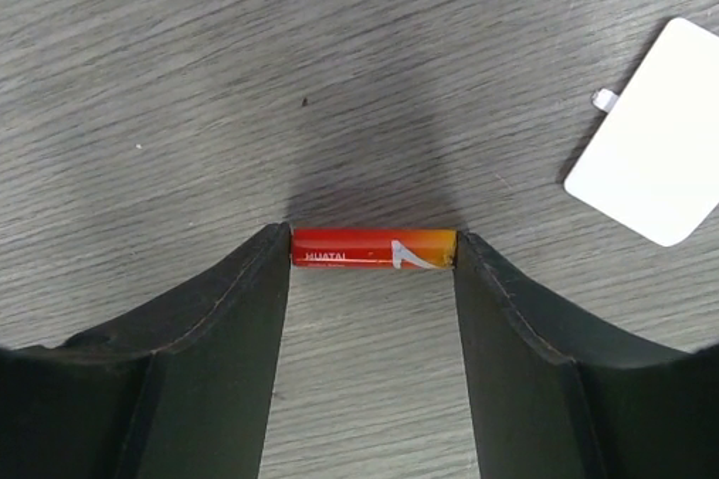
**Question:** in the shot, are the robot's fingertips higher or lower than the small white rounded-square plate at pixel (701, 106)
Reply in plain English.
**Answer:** In the shot, the robot's fingertips appear lower than the small white rounded-square plate at pixel (701, 106).

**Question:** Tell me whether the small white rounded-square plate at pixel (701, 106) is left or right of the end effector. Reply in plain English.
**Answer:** Measured against the claw, the small white rounded-square plate at pixel (701, 106) lies right.

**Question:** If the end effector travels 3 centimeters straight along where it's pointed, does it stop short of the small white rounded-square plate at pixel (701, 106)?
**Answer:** Nope

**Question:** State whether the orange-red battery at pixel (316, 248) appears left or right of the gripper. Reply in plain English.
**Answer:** To bring the tool in line with the orange-red battery at pixel (316, 248), nudge it left.

